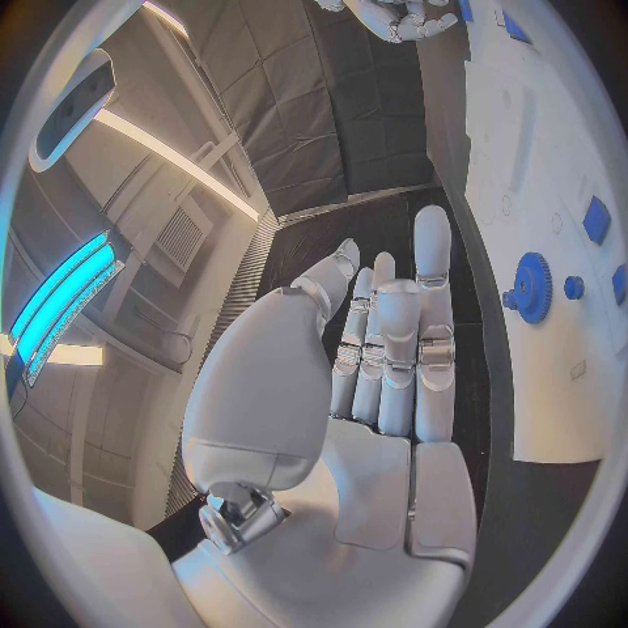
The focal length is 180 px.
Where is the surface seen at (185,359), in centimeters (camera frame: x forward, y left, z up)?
(148.5, 132.5, -35.0)

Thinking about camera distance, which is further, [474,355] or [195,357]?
[195,357]

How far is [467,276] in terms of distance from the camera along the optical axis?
2.467 ft

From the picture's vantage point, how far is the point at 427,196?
3.412 feet

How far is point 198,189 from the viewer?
149.8cm

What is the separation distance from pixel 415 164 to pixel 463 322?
37.76 inches

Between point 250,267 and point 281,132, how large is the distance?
96.2cm

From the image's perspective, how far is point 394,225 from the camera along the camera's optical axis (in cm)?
103.8

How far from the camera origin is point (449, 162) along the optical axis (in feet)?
1.083

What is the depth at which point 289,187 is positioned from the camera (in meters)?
1.252

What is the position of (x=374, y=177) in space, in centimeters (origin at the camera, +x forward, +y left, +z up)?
(114.7, -44.1, 83.9)

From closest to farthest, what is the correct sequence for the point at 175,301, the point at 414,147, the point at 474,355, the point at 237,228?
the point at 474,355 → the point at 414,147 → the point at 175,301 → the point at 237,228

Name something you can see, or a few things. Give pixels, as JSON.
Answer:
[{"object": "gear", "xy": [533, 285]}]

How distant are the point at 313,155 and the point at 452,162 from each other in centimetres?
98.7

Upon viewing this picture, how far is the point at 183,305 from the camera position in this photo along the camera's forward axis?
155.6 cm

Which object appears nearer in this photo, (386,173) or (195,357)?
(386,173)

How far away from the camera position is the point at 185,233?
1.482 m

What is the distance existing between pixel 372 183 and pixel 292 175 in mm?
612
